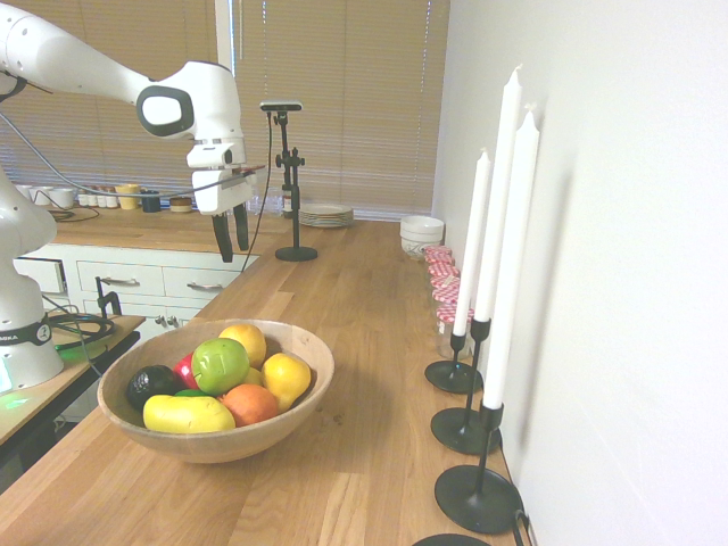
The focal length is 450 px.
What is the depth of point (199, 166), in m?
0.749
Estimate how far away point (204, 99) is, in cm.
75.7
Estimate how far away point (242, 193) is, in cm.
87.6
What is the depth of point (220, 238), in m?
0.817
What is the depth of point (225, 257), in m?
0.835
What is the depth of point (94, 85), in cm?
83.6
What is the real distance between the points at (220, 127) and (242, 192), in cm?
13.9
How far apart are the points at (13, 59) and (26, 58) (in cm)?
2.7
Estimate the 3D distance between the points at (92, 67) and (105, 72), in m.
0.024
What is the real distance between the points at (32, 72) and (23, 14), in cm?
9.6
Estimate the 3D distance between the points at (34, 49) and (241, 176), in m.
0.384
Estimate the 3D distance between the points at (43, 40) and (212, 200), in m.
0.388
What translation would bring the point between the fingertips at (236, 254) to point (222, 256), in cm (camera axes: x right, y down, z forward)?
-1.2, 0.6, -4.8
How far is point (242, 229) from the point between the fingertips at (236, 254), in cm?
5.8
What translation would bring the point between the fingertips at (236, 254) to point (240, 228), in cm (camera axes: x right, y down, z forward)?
0.2, -5.4, 2.5
